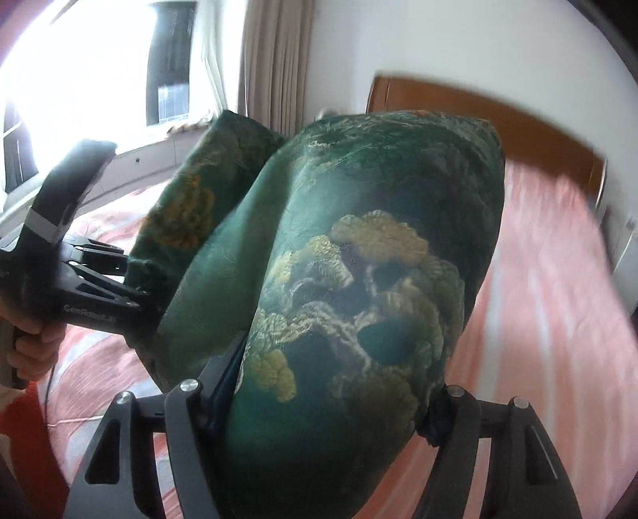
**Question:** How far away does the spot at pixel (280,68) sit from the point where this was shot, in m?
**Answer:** Its depth is about 1.314 meters.

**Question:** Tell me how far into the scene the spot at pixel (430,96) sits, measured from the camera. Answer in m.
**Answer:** The spot at pixel (430,96) sits about 1.122 meters away.

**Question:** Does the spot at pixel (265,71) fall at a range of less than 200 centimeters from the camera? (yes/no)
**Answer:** Yes

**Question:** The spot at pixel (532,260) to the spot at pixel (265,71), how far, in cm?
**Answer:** Best guess: 188.6 centimeters.

